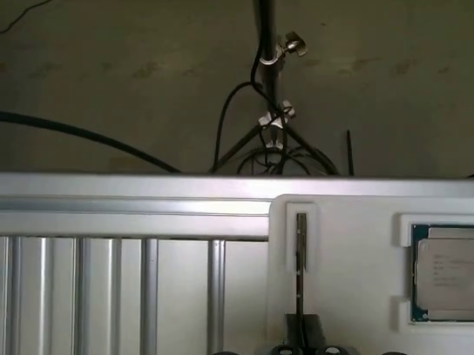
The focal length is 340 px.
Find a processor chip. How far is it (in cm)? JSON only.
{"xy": [455, 263], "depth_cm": 18.0}
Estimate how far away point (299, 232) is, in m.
0.182
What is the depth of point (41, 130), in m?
1.060
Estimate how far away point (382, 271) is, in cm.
19.2
